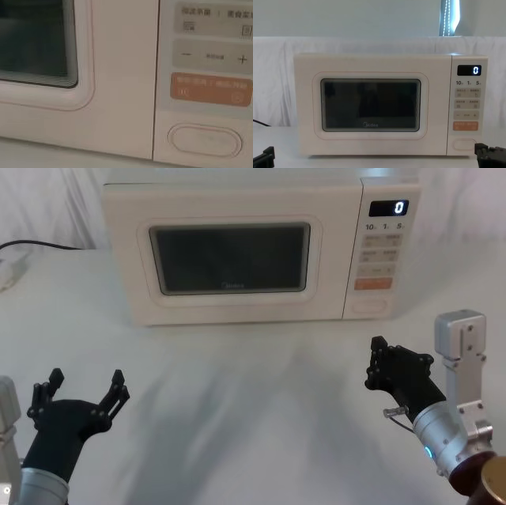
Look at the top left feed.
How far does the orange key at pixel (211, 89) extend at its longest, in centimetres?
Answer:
5.7cm
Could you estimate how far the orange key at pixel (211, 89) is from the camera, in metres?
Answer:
0.278m
